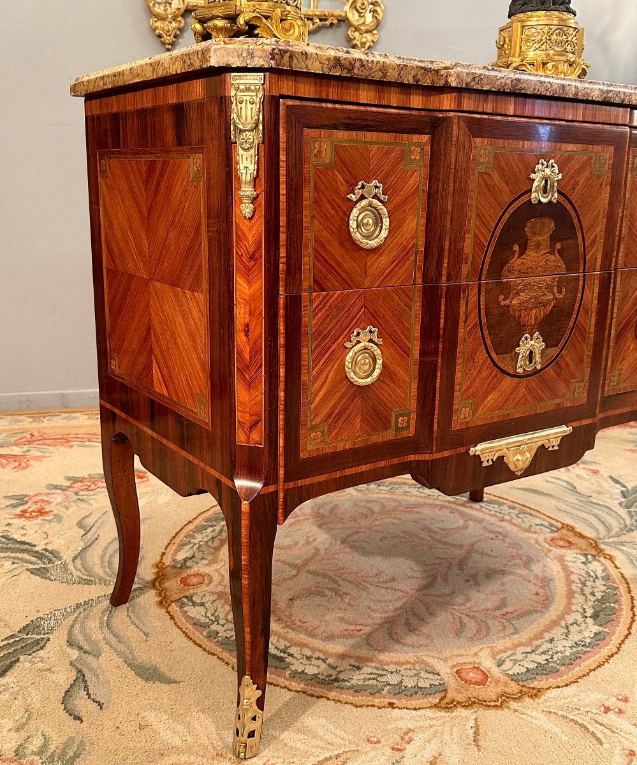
The overall length of the cabriole leg located at (251, 608) works out to 1 ft.
